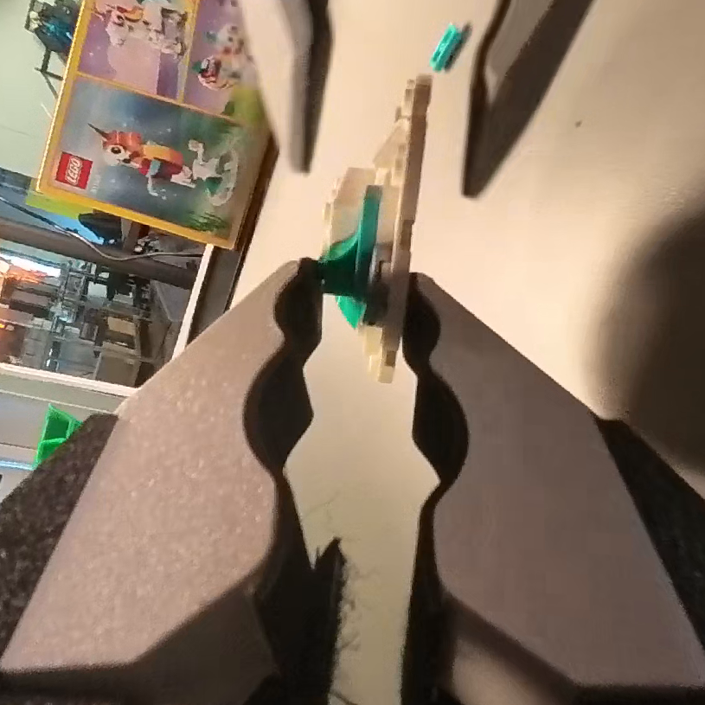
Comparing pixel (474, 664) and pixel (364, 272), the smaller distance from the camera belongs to pixel (474, 664).
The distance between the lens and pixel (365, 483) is 24.0 cm.
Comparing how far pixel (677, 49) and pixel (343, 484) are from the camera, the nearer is pixel (677, 49).
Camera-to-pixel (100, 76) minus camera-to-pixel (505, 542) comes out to 38.7 cm.
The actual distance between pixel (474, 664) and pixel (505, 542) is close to 1.3 cm.
